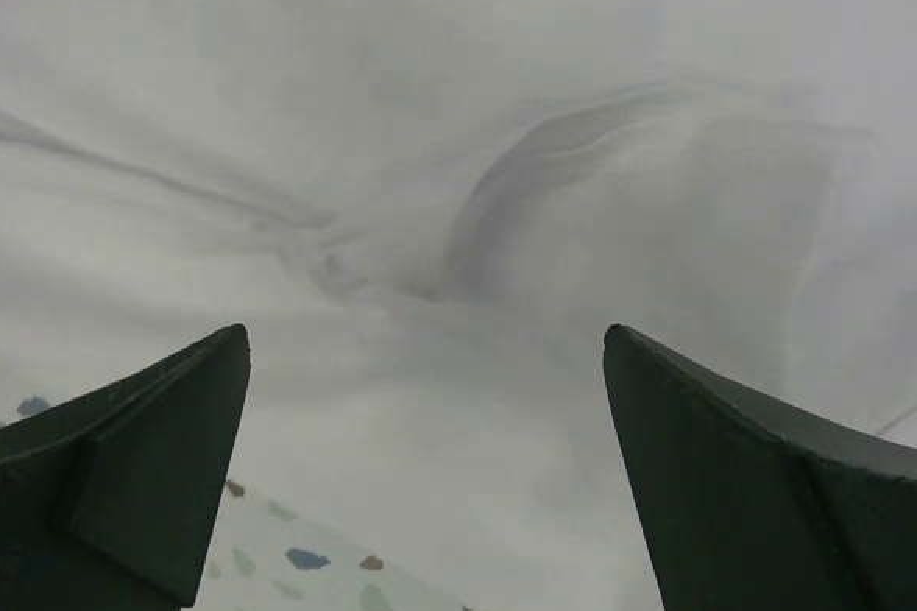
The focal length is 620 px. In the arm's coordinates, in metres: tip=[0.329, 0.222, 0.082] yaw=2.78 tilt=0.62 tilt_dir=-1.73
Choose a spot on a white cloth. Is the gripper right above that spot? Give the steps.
White cloth: pixel (219, 102)
Going straight down, the gripper lands at: (456, 262)
Error right in the image ~ -0.084 m
Error up in the image ~ 0.055 m
Image right, in the arm's axes = (cos(yaw), sin(yaw)) = (cos(2.78), sin(2.78)) = (-0.935, 0.354)
Image up, in the arm's axes = (-sin(yaw), cos(yaw)) = (-0.354, -0.935)
Move = error right * image right + error up * image up = -0.084 * (-0.935, 0.354) + 0.055 * (-0.354, -0.935) = (0.059, -0.081) m
Target = tip + move = (0.329, 0.222) + (0.059, -0.081) = (0.388, 0.141) m
Length of the move = sqrt(0.059**2 + (-0.081)**2) = 0.100 m
Lined up (within 0.02 m)? 0.100 >= 0.02, so no
